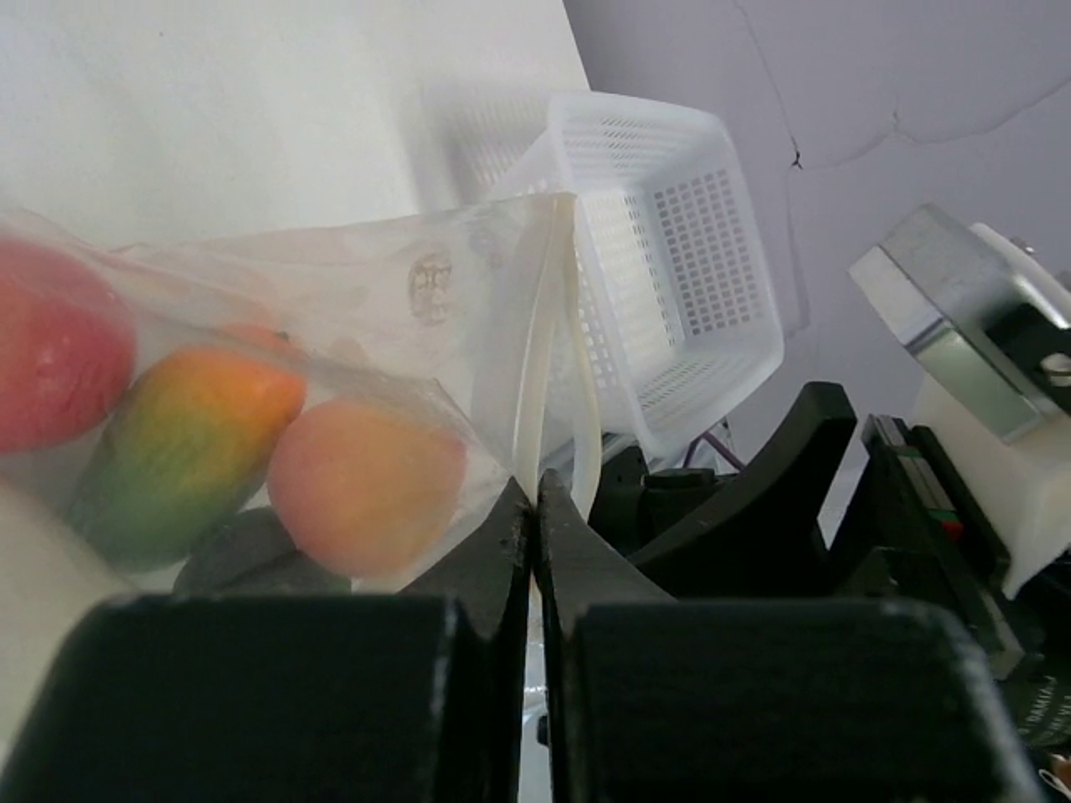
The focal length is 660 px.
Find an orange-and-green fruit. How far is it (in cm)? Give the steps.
Position in the image: (184, 450)
Edge pixels: (123, 568), (237, 354)
Span in the image = sqrt((237 - 123)**2 + (568 - 354)**2) = 242 px
Real span ~ 9.7 cm
Depth = focal length * real span / span in the image = 660 * 9.7 / 242 = 26.5 cm
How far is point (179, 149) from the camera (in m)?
0.34
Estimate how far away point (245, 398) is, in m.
0.26
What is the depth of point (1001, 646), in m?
0.12
